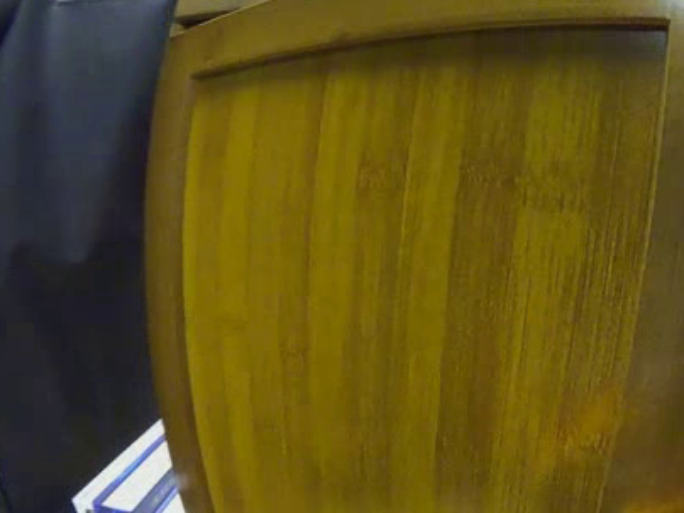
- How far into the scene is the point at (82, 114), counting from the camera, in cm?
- That's 56.3 centimeters.
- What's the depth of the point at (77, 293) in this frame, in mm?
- Somewhere near 596 millimeters.
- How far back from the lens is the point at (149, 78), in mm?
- It's roughly 577 millimeters from the lens.
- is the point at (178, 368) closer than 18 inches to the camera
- Yes
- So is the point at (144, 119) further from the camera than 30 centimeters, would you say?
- Yes
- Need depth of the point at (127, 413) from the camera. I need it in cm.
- The point at (127, 413) sits about 64.3 centimeters away.
